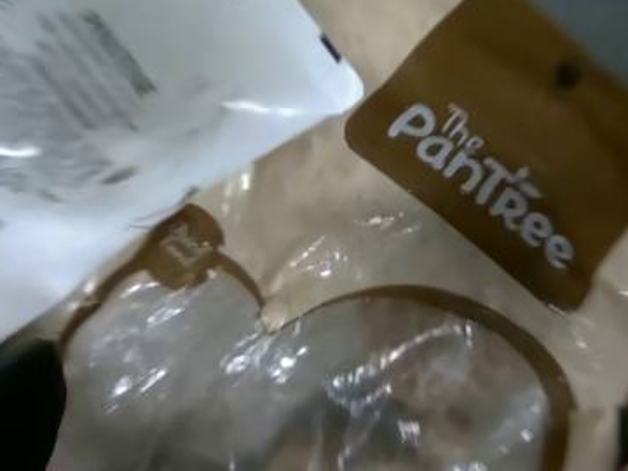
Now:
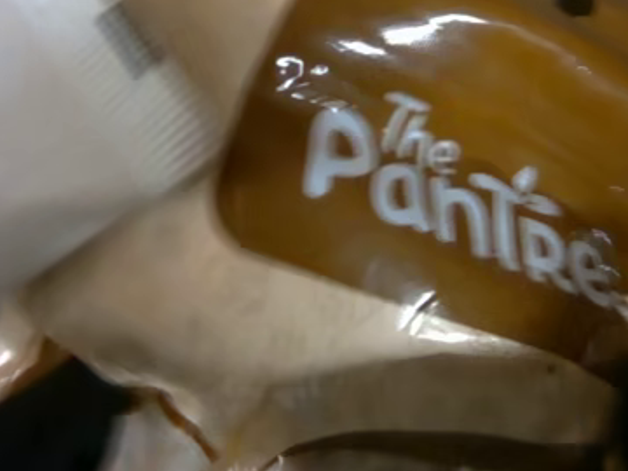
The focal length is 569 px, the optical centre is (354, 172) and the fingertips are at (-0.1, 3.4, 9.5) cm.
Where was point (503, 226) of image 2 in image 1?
[489, 185]
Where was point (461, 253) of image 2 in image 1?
[454, 186]
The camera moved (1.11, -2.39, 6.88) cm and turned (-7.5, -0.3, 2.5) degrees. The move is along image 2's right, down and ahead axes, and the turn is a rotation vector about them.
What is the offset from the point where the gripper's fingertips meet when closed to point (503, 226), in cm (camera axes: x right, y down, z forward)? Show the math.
Match in image 1: (489, 185)
Lens distortion: small
With the camera's turn undone = (489, 185) rotated by (7.5, 0.3, -2.5) degrees = (492, 104)
Parallax in y = 104 - 226 = -122 px
Pixels from centre = 104 - 172 = -68 px
Depth = (focal length · move down - pixels from centre · move ahead) / parallax = (569 · (-2.39) - (-68) · 6.88) / (-122) = (-1359.91 - (-467.84)) / (-122) = -892.07 / (-122) = 7.3 cm
Right of the camera = (x - centre x) · depth / focal length = (503 - 354) · 7.3 / 569 = 1.9 cm
Down from the camera = (y - centre y) · depth / focal length = (226 - 172) · 7.3 / 569 = 0.7 cm
From the fingertips = (right, down, depth) - fingertips = (1.9, 0.7, 7.3) - (-0.1, 3.4, 9.5) = (2.0, -2.7, -2.2) cm
If I closed now, would that point be between the fingertips? no
